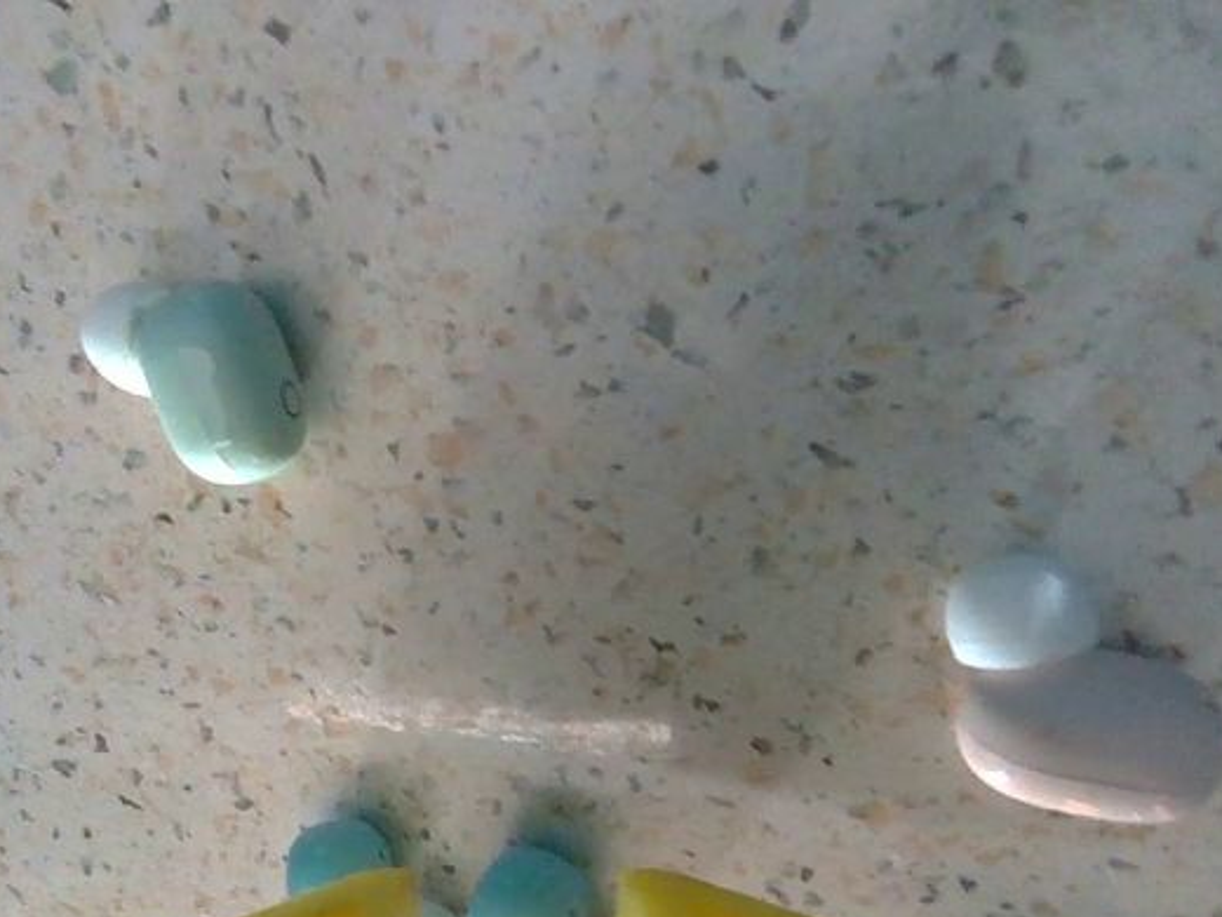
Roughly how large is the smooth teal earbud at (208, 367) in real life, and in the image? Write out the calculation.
True size ≈ 2.6 cm
Opposite edges: (131, 283), (292, 458)
Apparent size = sqrt((292 - 131)^2 + (458 - 283)^2) = 238 px
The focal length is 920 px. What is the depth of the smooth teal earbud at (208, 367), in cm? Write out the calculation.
Depth = focal length * true size / apparent size = 920 * 2.6 / 238 = 10.1 cm
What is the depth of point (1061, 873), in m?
0.096
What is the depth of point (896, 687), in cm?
9.5
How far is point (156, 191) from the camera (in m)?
0.102
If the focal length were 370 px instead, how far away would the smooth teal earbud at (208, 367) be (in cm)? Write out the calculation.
Depth = focal length * true size / apparent size = 370 * 2.6 / 238 = 4.0 cm
